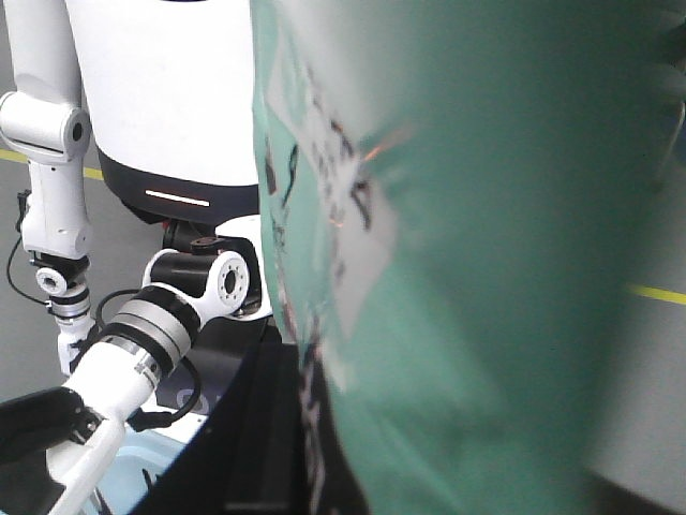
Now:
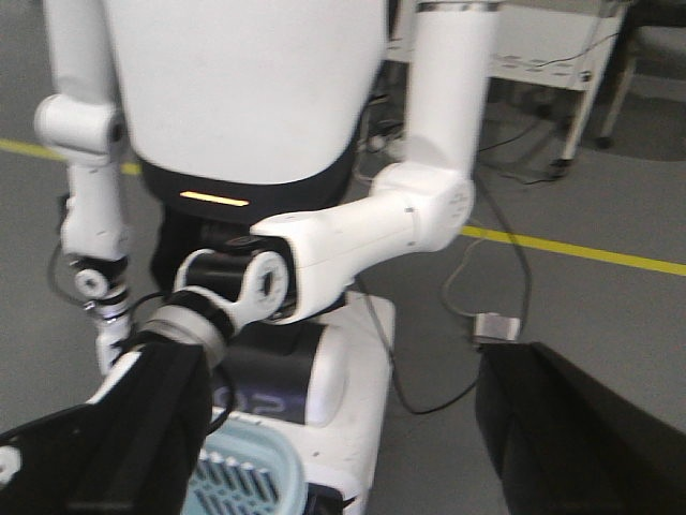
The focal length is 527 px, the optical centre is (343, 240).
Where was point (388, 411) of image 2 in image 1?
hidden
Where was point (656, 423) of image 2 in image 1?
on the gripper
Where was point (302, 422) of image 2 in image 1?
hidden
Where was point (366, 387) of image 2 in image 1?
hidden
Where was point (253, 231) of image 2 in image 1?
[218, 231]
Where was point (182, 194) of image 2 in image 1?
[147, 193]
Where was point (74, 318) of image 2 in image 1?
[28, 320]
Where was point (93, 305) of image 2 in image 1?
[52, 304]
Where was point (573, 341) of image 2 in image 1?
hidden
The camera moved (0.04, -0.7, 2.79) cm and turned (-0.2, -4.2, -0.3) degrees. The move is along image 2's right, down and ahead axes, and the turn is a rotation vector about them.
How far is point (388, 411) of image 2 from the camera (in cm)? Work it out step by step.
Match in image 1: hidden, so can't triangulate
Depth by eye: about 133.1 cm
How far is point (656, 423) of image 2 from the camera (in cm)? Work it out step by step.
Match in image 1: it moves with the camera, so can't triangulate
Depth by eye: about 8.3 cm
